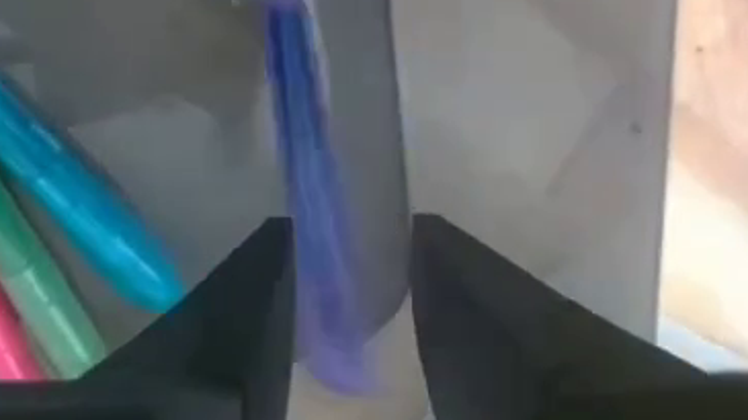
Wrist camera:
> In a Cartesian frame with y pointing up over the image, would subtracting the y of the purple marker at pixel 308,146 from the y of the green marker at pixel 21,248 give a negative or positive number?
negative
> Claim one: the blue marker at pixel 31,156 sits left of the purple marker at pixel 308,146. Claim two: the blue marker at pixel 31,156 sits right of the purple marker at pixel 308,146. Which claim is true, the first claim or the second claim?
the first claim
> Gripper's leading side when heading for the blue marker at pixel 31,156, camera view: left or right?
left
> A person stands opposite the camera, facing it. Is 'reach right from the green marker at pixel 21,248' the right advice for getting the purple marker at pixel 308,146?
no
